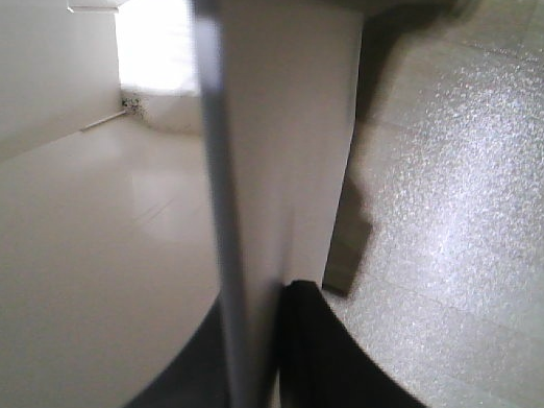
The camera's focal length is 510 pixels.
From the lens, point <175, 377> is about 7.8 centimetres away.
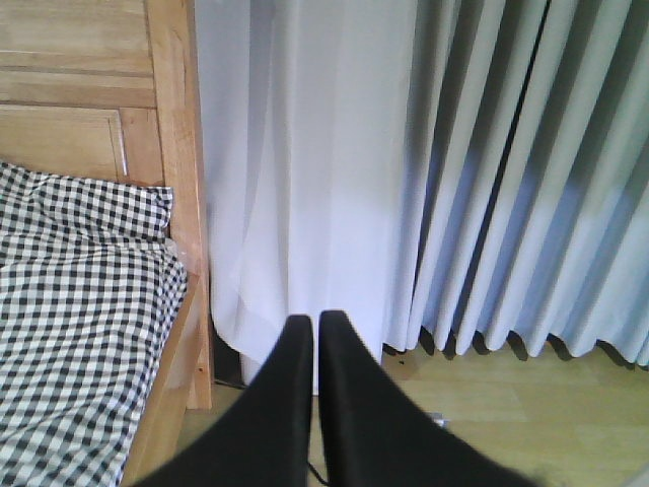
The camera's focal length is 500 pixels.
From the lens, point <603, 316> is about 137.8 centimetres away.
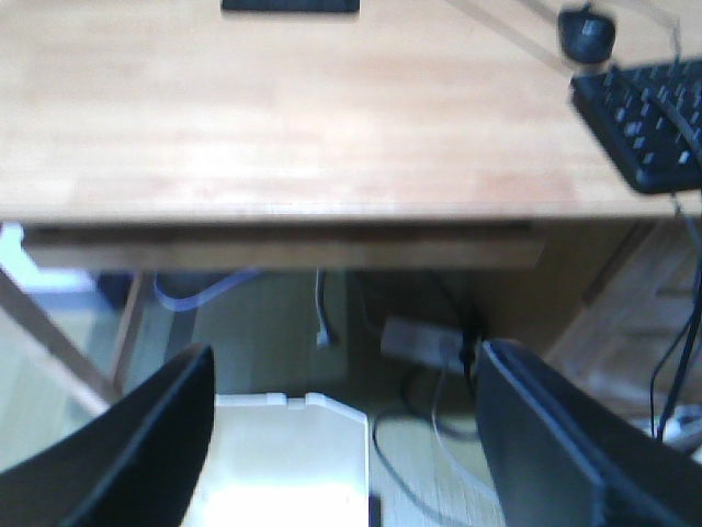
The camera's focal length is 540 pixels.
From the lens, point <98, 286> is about 113.5 centimetres away.
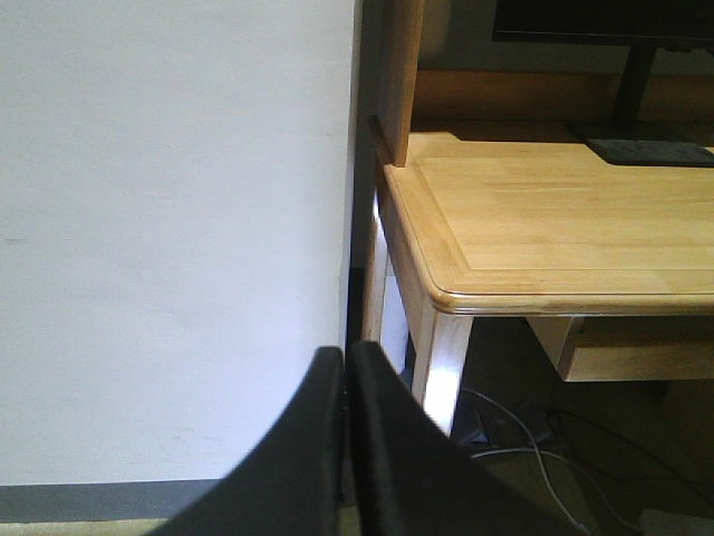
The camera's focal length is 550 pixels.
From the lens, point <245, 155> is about 71.9 centimetres away.
